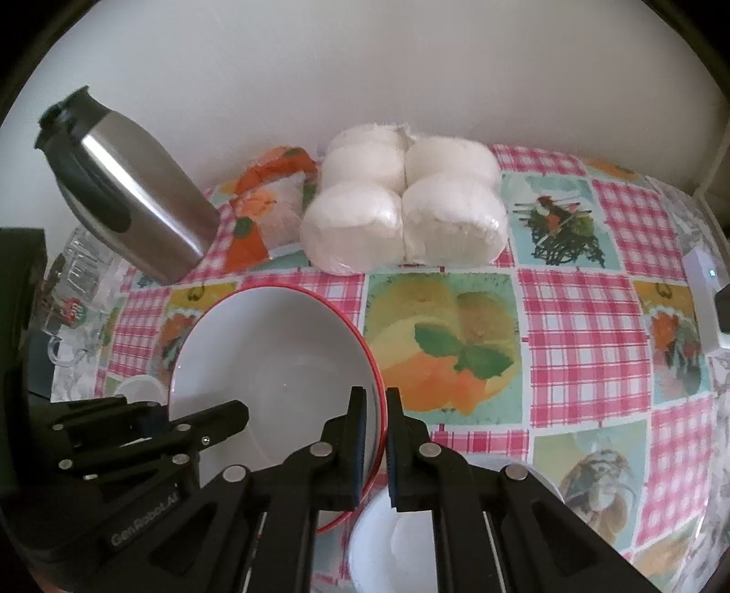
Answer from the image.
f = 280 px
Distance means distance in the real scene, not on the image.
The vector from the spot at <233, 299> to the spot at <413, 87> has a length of 29.9 cm.
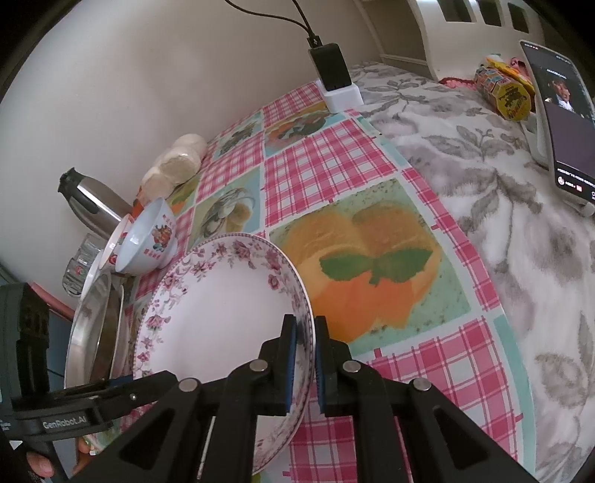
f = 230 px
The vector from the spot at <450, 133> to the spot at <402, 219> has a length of 11.8 cm.
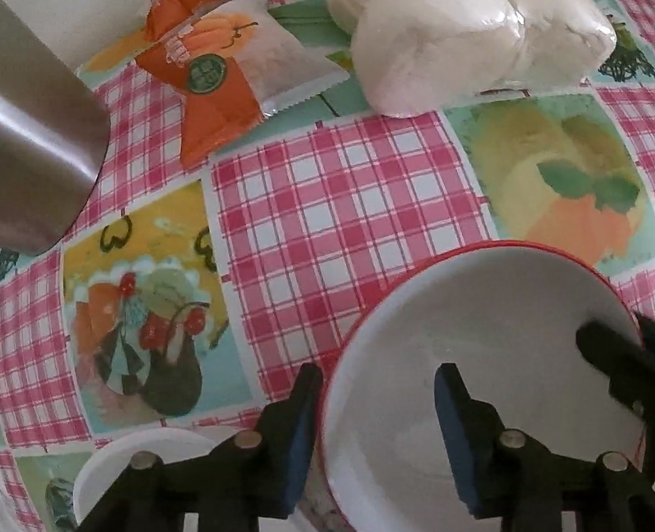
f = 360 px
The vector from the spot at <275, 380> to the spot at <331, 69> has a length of 15.3 cm.
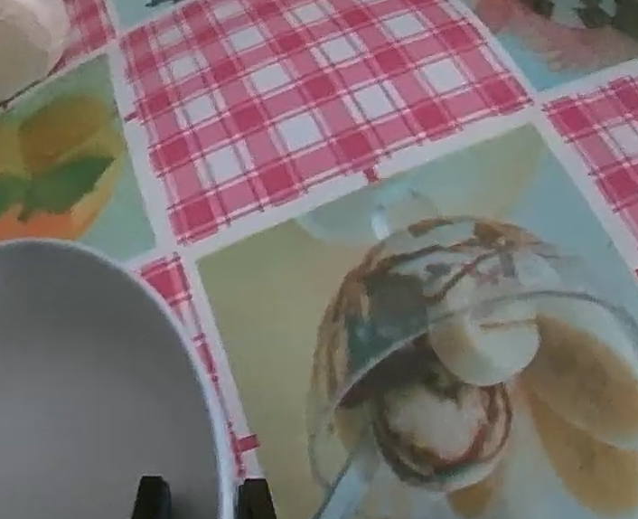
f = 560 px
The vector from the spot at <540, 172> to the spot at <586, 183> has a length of 1.5 cm.
